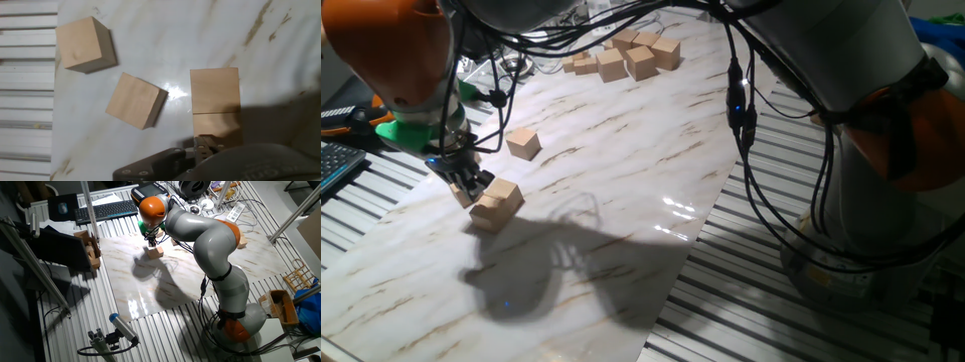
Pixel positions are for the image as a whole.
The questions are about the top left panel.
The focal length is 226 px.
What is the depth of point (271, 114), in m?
0.277
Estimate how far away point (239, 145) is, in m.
0.233
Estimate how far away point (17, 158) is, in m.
0.323
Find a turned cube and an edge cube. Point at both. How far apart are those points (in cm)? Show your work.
Turned cube: pixel (135, 100), depth ≈ 25.2 cm
Edge cube: pixel (82, 45), depth ≈ 26.2 cm
Difference across the image ≈ 8.9 cm
Depth difference = 26.2 − 25.2 = 1.0 cm
Distance = √(difference across the image² + depth difference²) = √(8.9² + 1.0²) = 9.0 cm
